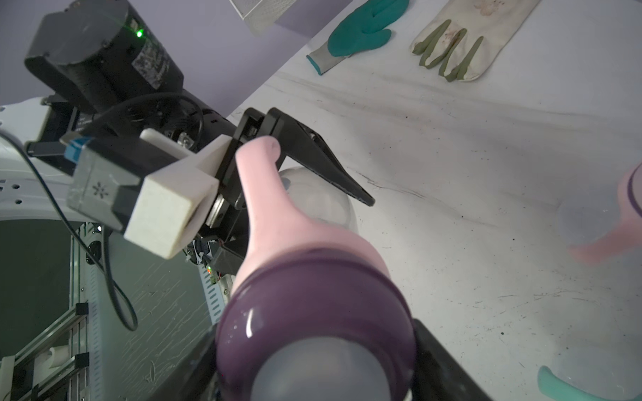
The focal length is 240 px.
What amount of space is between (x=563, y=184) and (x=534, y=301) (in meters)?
0.150

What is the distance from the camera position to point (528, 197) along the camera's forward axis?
335mm

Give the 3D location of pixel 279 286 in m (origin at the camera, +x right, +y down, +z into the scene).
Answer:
(-0.012, 0.022, 0.066)

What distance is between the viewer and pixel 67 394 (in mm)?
563

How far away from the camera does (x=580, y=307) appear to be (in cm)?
28.8

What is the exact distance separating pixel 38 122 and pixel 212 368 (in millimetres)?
242

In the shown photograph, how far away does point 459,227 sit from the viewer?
0.355 m

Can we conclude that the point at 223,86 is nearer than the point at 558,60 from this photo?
No

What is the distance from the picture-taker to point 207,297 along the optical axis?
1.595ft

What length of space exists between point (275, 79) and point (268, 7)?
0.200 meters

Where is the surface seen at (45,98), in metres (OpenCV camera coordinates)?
(-0.227, -0.078, 0.186)

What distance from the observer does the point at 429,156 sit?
0.398 m

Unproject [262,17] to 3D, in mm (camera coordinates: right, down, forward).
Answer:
(-102, -296, 405)

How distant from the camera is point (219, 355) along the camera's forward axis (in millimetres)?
71

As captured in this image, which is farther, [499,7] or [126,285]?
[126,285]

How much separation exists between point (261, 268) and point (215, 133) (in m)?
0.143

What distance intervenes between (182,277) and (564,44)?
2.609ft

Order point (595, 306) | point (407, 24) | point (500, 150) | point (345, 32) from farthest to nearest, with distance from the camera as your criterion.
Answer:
1. point (345, 32)
2. point (407, 24)
3. point (500, 150)
4. point (595, 306)

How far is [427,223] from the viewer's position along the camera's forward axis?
0.372 metres

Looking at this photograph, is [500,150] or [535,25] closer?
[500,150]

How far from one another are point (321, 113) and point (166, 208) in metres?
0.456

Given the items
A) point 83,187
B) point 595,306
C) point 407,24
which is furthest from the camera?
point 407,24

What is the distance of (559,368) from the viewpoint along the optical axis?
0.281 meters
